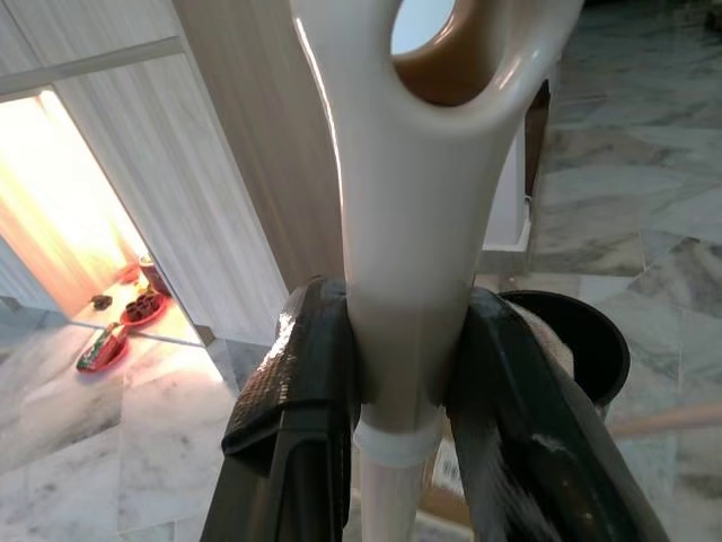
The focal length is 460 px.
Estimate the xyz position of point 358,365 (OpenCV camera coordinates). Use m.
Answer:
(-0.001, 0.017, 0.085)

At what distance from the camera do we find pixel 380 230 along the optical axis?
0.065 metres

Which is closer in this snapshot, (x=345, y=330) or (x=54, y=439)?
(x=345, y=330)

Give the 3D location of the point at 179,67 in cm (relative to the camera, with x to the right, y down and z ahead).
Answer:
(-31.4, -34.5, 78.0)

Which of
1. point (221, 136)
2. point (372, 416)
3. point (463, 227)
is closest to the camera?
point (463, 227)

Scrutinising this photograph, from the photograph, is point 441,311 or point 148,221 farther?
point 148,221

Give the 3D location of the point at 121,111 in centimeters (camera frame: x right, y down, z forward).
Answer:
(-47.5, -31.1, 89.5)

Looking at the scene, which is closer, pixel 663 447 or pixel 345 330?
pixel 345 330

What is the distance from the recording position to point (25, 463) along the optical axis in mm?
1156

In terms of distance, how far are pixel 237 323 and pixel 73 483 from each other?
1.684 ft

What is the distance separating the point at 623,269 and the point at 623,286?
7.4 cm

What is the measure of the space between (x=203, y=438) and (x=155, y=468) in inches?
4.66

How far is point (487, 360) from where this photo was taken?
0.238ft

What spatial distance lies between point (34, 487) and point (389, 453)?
4.407 feet

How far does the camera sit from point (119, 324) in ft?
4.922

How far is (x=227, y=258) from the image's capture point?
3.453 ft

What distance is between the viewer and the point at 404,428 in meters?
0.096

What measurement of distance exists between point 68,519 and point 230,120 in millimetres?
915

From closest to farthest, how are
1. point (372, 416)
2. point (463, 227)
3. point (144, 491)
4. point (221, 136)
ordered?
point (463, 227) → point (372, 416) → point (221, 136) → point (144, 491)

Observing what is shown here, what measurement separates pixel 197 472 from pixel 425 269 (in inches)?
43.77

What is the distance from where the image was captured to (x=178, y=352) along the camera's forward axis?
1377 millimetres

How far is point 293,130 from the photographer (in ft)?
3.341

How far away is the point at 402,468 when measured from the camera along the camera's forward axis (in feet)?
0.363
